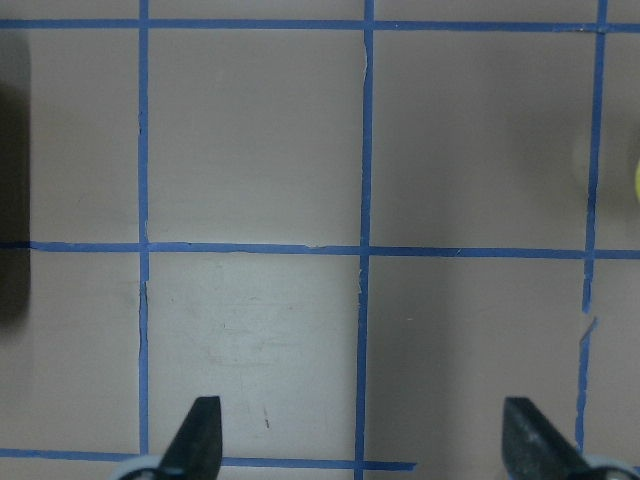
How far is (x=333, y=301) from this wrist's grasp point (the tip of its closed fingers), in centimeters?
34.4

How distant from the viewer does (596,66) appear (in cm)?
48.4

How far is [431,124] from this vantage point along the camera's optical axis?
0.492m

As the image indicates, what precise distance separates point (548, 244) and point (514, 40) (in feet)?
0.715

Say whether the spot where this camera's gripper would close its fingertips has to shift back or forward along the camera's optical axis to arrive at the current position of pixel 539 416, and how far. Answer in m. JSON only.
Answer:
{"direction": "back", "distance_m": 0.031}

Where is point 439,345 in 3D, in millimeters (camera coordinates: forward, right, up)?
(504, 127, -113)

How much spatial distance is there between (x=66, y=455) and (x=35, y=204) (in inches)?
11.16

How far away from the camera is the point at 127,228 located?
0.506 m

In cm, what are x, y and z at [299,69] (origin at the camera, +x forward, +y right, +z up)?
(49.2, -2.5, 18.3)

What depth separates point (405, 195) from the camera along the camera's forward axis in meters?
0.497

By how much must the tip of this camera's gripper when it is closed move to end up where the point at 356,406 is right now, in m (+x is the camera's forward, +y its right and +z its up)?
(0.350, 0.025, -0.123)

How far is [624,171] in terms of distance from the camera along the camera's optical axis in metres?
0.489

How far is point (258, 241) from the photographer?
0.503 metres

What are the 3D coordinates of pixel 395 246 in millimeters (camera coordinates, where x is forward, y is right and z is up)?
(500, 79, -5)

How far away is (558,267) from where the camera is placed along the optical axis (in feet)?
1.628

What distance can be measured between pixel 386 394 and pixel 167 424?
0.245m

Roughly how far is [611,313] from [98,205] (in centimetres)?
56.7

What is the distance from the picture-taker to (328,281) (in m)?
0.504

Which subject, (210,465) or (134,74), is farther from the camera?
(134,74)

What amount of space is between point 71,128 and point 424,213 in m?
0.392

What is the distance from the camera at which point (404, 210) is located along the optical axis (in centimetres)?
49.8

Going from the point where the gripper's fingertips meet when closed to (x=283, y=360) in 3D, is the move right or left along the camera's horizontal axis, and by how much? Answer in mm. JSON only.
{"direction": "left", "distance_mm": 55}

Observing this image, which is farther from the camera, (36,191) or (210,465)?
(36,191)

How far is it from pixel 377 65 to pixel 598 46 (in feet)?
0.759
